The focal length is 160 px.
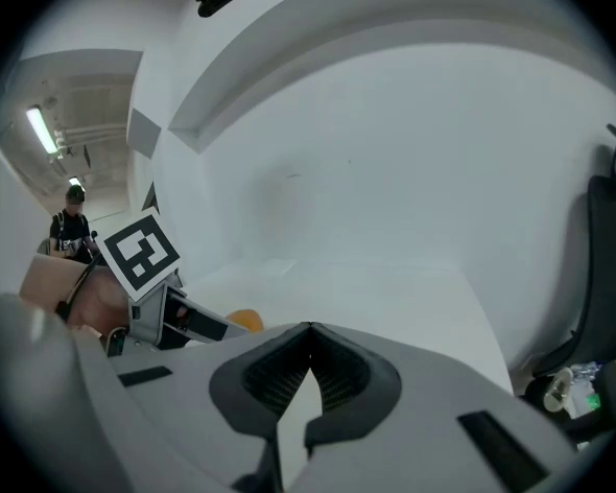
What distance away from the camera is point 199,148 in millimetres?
663

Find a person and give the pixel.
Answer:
[70,228]

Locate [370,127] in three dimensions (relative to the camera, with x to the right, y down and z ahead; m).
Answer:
(0.144, -0.281, 0.303)

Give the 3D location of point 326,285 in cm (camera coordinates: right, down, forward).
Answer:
(4.5, 9.7, 38.1)

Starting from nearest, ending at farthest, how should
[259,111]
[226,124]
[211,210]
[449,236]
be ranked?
[449,236] → [259,111] → [226,124] → [211,210]

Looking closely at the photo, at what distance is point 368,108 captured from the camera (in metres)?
0.286

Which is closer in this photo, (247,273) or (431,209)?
(431,209)

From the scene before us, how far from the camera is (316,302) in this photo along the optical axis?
32.8 centimetres

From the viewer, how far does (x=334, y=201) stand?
0.414 meters

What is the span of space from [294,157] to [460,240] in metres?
0.495

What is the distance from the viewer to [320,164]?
398 millimetres

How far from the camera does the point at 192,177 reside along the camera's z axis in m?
0.675

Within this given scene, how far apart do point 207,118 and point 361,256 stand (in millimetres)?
931

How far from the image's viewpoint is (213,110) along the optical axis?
0.533 m

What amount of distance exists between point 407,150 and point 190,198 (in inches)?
35.88

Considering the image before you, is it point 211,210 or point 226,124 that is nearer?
point 226,124

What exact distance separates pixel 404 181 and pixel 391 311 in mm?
284

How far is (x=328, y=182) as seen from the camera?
40.5 centimetres
